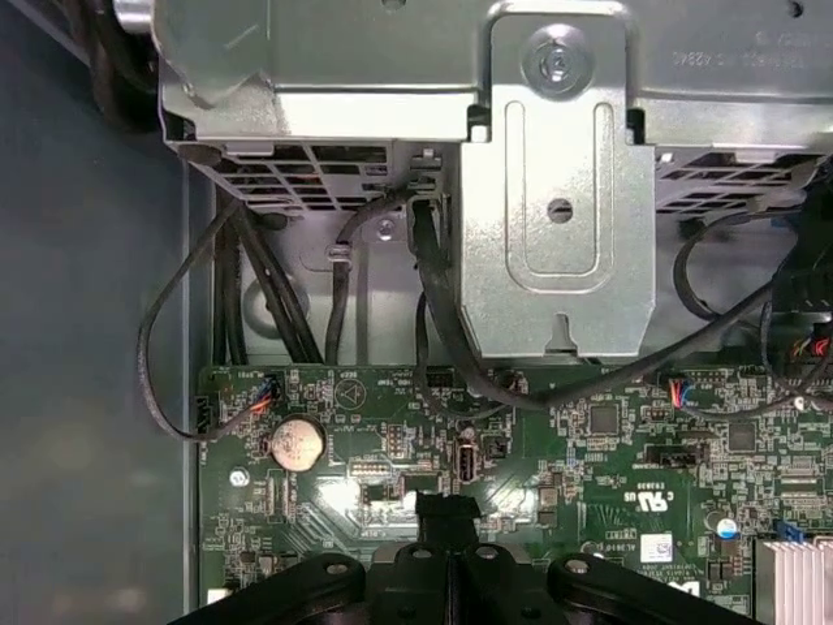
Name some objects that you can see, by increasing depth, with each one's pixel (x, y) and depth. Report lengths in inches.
silver metal bracket: [556, 249], 5.0 in
silver metal chassis: [556, 113], 5.0 in
black cable: [437, 289], 5.3 in
black cable: [379, 207], 7.6 in
black cable: [694, 304], 7.9 in
silver coin cell battery: [297, 444], 8.0 in
black cable: [421, 379], 8.2 in
black cable: [245, 231], 8.3 in
green circuit board: [624, 475], 8.4 in
silver metal bracket: [336, 253], 8.7 in
black cable: [219, 326], 8.7 in
black cable: [232, 287], 8.7 in

